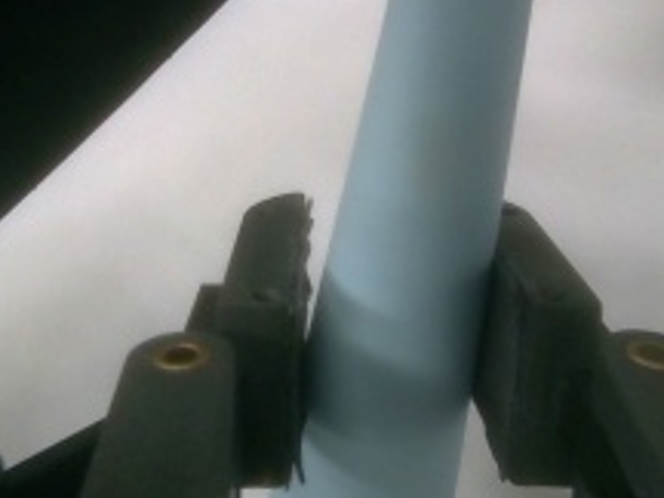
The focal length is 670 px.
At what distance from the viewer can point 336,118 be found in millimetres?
272

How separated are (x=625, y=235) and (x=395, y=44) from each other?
0.360ft

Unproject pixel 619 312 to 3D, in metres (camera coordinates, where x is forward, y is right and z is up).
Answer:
(0.156, 0.066, -0.014)

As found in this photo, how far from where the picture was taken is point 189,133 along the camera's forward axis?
34.0cm

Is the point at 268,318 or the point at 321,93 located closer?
the point at 268,318

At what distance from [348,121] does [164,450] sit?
8.71 inches

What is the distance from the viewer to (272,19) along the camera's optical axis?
377mm

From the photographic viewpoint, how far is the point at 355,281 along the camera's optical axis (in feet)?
0.272

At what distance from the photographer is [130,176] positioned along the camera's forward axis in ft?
1.134

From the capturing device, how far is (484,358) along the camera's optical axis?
0.085 m

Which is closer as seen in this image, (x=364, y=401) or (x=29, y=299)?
(x=364, y=401)

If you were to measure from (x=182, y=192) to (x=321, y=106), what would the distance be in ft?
0.247

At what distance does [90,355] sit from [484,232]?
215 millimetres

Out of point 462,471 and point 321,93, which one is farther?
point 321,93

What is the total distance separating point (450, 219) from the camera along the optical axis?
0.081 meters

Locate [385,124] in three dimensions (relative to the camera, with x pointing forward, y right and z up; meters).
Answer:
(0.082, 0.007, 0.015)

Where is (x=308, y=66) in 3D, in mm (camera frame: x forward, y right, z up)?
(316, -11, 88)

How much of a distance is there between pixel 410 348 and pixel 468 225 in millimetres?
16

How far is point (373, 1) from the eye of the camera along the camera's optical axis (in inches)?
12.67

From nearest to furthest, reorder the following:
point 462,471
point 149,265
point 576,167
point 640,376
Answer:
point 640,376 → point 462,471 → point 576,167 → point 149,265

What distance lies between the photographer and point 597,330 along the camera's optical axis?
0.075 m

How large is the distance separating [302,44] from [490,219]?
272 mm

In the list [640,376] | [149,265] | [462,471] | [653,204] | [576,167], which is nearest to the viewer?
[640,376]
